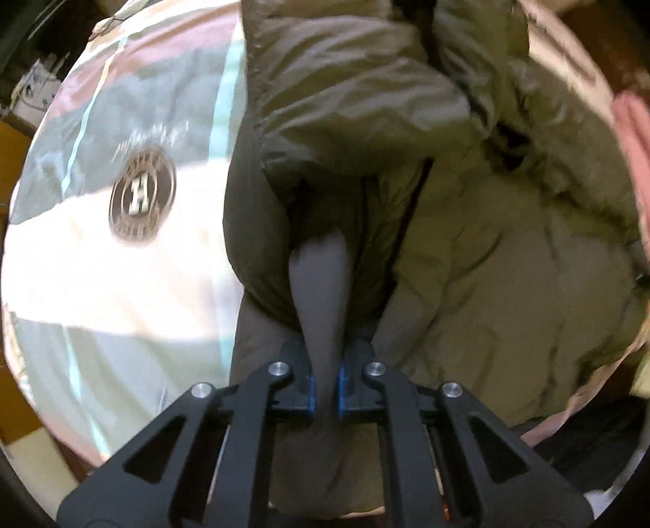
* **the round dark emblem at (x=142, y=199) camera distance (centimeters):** 16
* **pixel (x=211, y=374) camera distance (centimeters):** 15
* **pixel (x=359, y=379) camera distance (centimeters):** 8
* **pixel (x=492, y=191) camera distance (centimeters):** 14
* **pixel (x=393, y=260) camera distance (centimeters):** 13
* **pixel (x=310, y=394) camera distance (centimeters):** 7
